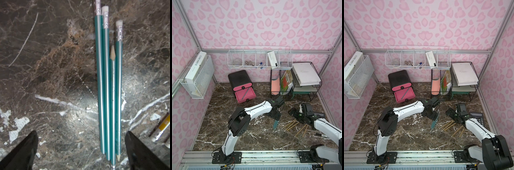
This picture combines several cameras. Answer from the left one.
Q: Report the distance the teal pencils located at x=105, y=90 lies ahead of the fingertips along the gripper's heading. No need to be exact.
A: That'd be 0.04 meters.
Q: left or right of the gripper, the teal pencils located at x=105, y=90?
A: Right.
